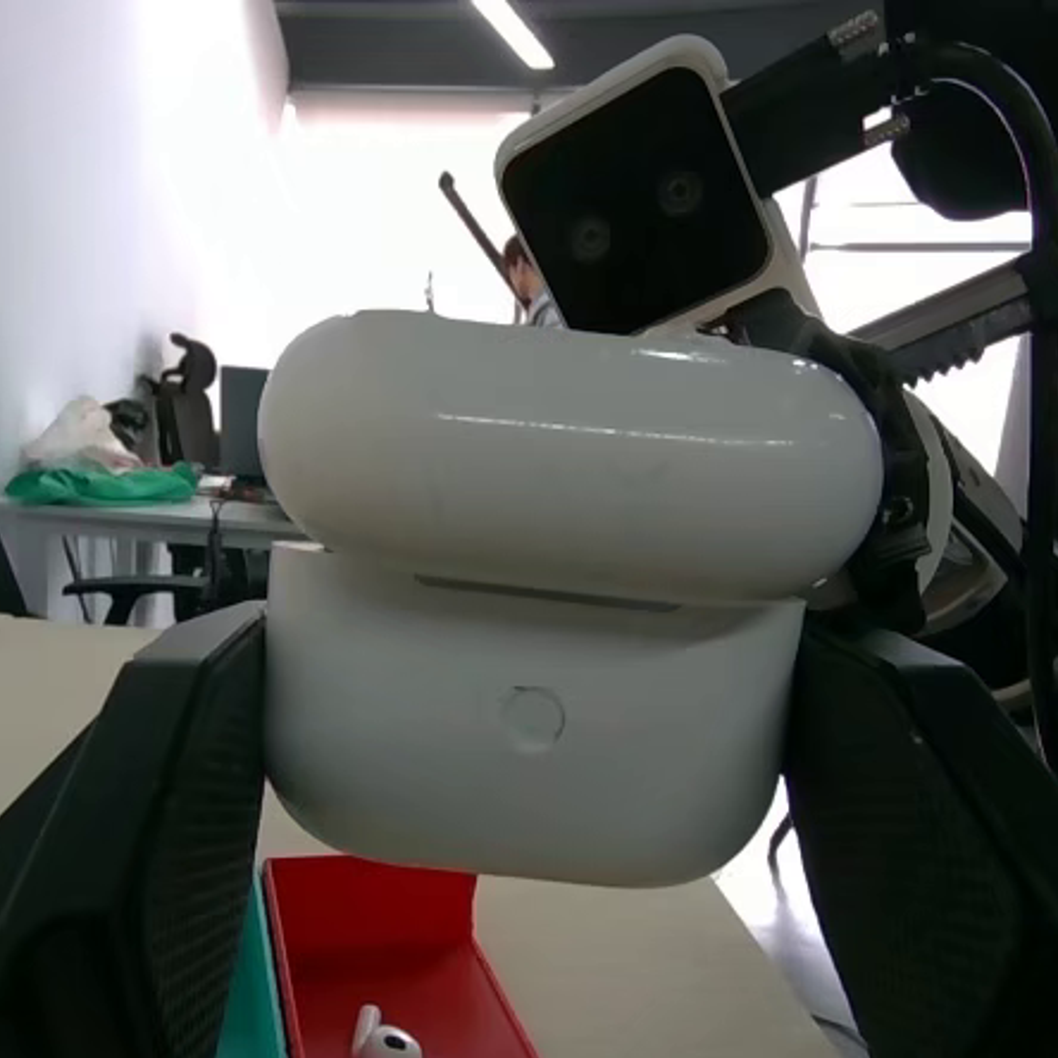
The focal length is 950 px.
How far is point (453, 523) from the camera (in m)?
0.08
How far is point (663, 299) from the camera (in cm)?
18.4
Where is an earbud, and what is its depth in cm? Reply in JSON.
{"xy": [387, 1054], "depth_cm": 24.0}
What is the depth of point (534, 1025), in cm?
27.6
